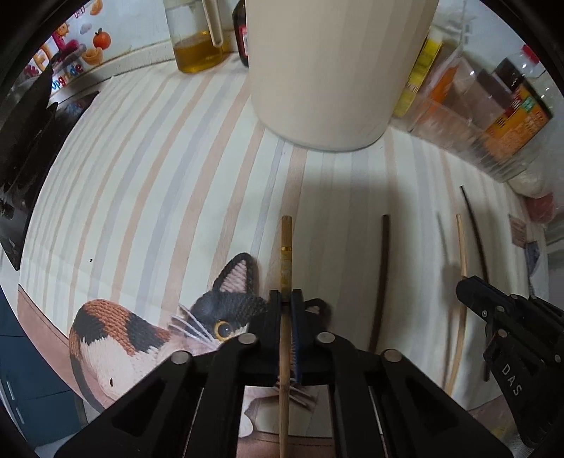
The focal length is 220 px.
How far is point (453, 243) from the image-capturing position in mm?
181

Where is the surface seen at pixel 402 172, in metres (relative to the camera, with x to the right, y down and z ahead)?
(0.126, -0.070, 0.200)

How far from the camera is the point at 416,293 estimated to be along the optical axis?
0.17 m

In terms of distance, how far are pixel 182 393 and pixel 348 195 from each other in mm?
189

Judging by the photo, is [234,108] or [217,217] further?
[234,108]

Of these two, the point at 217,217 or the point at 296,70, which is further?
the point at 217,217

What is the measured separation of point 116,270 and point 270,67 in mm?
224

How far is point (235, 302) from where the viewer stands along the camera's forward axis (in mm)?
162

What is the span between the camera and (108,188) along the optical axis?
18.7 centimetres

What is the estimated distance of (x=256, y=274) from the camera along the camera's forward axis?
0.17 metres

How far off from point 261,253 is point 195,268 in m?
0.06

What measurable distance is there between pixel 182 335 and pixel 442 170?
1.077 ft

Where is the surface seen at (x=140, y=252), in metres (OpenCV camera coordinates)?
(-0.134, 0.013, 0.170)

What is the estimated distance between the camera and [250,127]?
0.684ft

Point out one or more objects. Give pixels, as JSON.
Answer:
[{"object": "gold band", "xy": [286, 254]}]

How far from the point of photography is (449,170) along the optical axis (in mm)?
207

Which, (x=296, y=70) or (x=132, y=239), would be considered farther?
(x=132, y=239)

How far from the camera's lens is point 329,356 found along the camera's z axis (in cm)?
7.0
